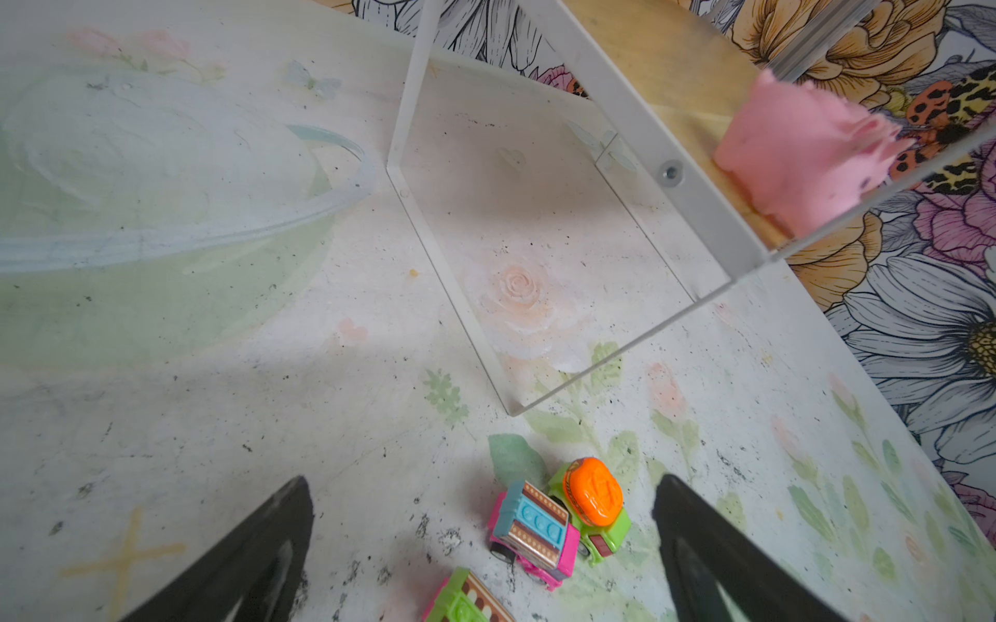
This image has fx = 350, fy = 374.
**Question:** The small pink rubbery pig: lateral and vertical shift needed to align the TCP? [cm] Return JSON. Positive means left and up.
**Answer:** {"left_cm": -9.3, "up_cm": 7.9}

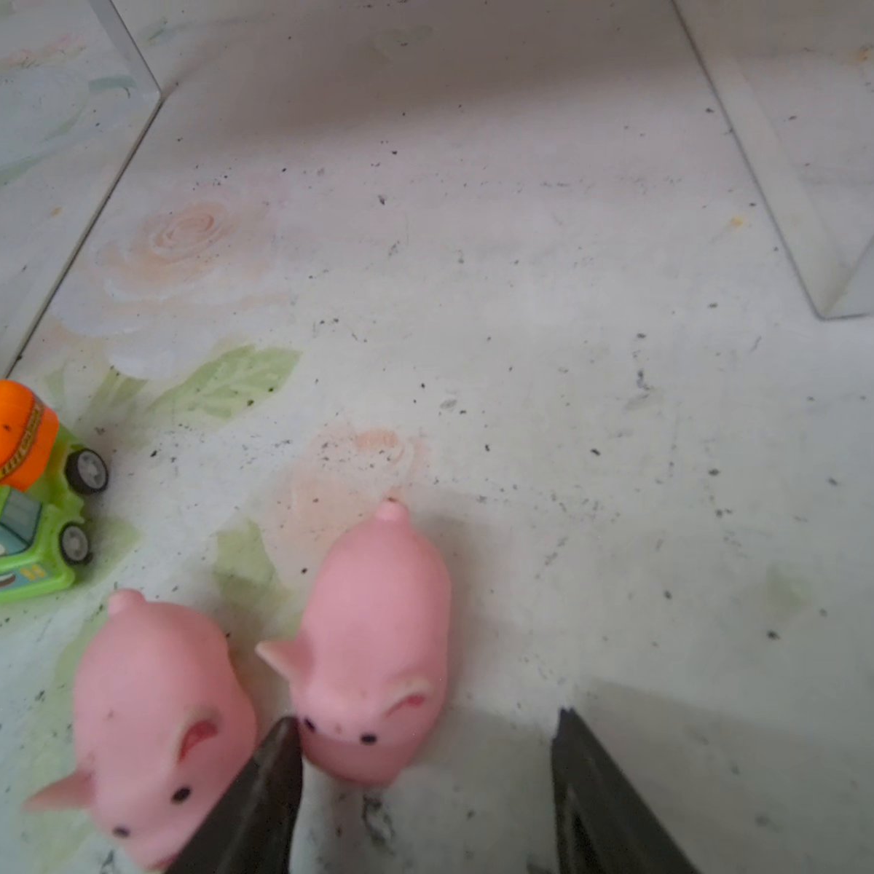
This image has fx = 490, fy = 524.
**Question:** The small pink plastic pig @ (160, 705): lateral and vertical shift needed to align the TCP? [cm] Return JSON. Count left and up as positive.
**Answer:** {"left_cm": 5.0, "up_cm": 0.6}

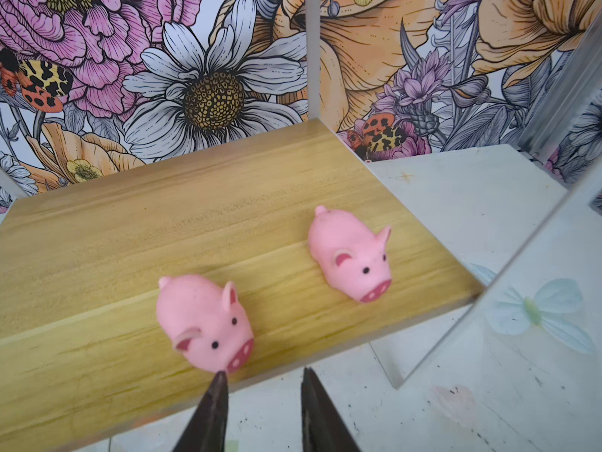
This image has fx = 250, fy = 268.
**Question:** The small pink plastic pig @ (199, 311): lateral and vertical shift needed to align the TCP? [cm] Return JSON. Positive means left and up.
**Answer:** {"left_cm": 2.5, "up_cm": 1.7}

